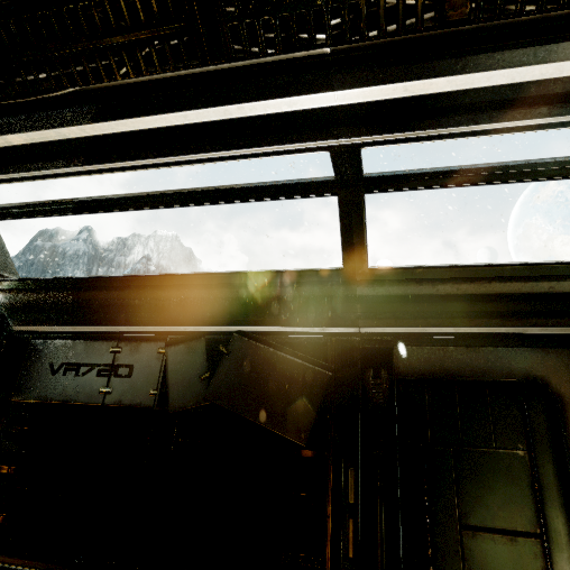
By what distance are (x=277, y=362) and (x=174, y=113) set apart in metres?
2.02

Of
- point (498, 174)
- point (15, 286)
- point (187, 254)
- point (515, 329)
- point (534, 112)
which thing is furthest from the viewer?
point (187, 254)

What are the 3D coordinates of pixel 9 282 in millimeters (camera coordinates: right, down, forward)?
(-2670, -32, 3709)

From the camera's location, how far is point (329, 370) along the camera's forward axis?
2952mm

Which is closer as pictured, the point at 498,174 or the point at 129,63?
the point at 129,63

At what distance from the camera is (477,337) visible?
2.77 m

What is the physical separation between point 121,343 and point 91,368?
0.36 metres

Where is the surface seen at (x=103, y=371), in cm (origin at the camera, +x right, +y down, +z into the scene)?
(-170, 82, 357)

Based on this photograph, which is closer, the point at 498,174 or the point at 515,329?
the point at 498,174

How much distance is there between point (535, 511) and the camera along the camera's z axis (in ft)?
7.69

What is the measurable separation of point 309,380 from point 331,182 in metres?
1.59

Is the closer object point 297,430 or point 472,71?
point 472,71

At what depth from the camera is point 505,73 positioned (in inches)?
62.5

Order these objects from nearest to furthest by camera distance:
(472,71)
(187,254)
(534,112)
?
(472,71) → (534,112) → (187,254)

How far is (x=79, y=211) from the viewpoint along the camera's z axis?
3160 millimetres

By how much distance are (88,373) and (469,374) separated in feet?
11.2

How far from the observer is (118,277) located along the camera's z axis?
11.1 ft

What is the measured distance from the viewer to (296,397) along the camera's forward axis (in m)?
2.95

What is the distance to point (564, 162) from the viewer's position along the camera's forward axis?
2.09 meters

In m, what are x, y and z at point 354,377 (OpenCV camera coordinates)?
(0.57, 0.75, 2.92)

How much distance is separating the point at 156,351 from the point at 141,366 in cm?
18

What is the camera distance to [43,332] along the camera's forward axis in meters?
3.90

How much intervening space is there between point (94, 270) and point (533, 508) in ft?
178
